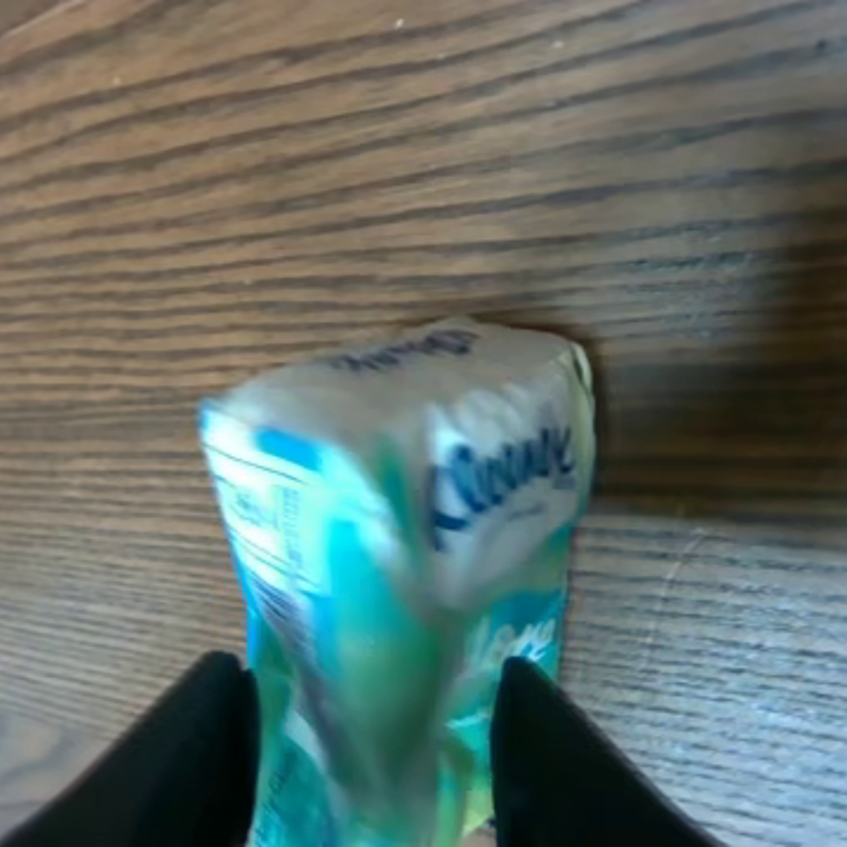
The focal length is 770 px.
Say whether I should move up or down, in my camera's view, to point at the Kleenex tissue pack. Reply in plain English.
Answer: Up, in its own frame.
